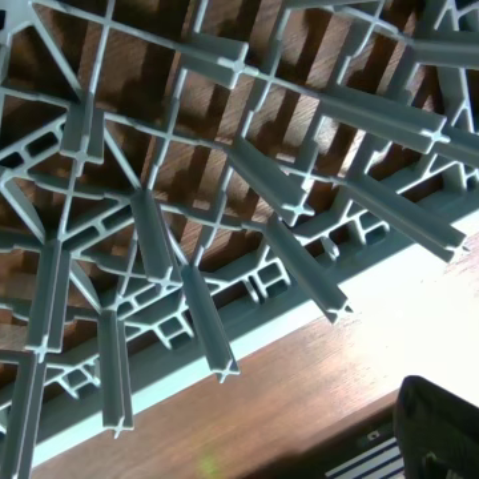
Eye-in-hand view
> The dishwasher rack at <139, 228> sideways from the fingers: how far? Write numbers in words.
two centimetres left
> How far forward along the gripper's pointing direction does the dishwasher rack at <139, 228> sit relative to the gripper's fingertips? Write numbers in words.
ten centimetres
